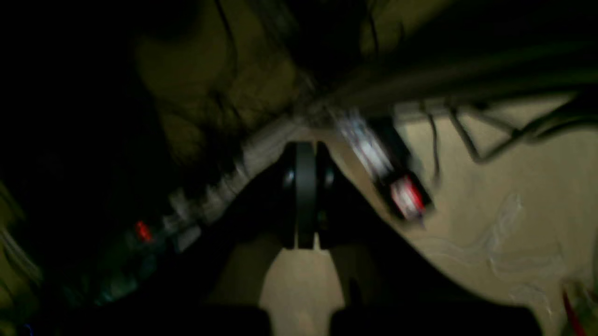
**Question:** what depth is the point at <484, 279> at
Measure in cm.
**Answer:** 52.6cm

